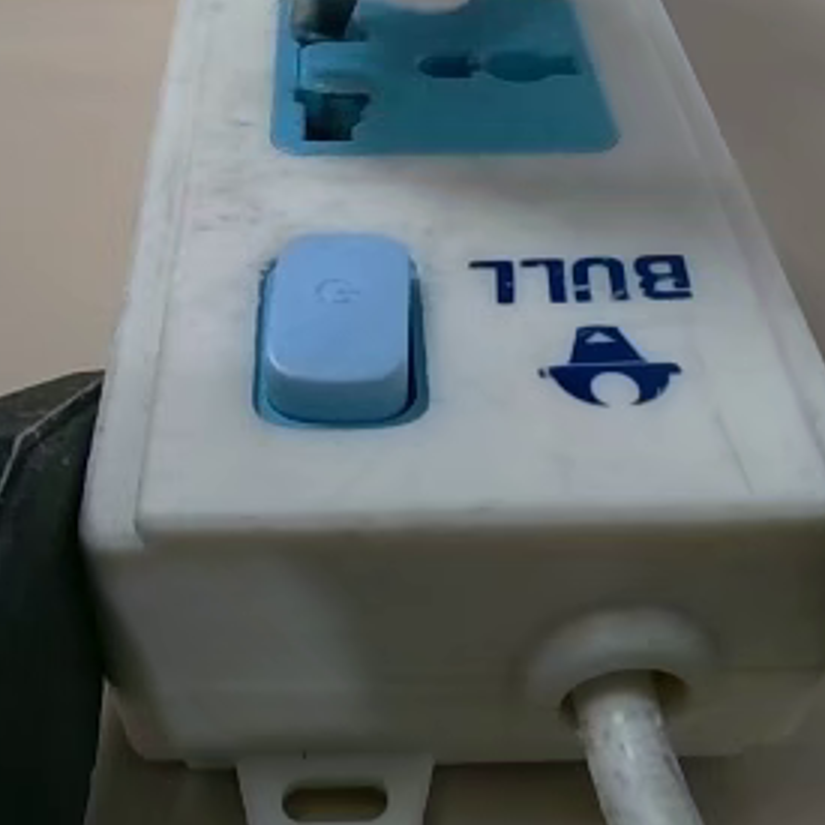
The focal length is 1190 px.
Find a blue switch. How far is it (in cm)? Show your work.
Position in the image: (340, 289)
Endpoints: (262, 330), (412, 330)
Span in the image = 412 − 262 = 150 px
Physical span ≈ 1.0 cm
Distance from the camera = focal length × physical span / span in the image = 1190 × 1.0 / 150 = 7.9 cm
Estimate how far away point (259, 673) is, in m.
0.08
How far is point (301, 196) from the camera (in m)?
0.10
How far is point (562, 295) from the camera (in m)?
0.09
